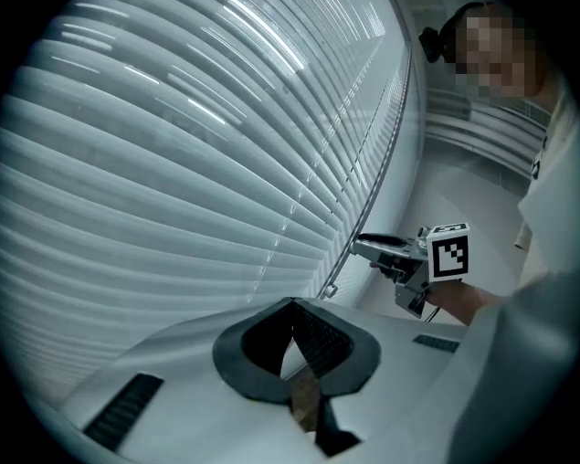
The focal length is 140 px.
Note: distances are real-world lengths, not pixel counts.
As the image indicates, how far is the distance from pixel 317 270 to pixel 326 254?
0.04 meters

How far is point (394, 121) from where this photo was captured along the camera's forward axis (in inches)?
9.53

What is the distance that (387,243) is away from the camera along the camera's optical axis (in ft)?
0.78

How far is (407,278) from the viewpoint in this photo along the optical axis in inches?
6.92

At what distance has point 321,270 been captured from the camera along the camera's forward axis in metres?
0.27

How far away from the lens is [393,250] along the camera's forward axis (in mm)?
186

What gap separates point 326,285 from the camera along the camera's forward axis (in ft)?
0.89

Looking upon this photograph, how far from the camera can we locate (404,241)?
20.9 cm

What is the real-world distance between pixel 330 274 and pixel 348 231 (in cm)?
9.4

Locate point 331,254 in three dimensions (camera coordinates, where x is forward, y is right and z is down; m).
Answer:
(0.264, 0.081, 0.045)

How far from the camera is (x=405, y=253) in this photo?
17.1cm

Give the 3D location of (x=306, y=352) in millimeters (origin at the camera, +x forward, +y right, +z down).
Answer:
(83, 12, 89)

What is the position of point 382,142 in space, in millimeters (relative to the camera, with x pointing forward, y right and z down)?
(243, 208, -203)

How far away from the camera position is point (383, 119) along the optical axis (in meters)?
0.22

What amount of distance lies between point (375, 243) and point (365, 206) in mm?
83
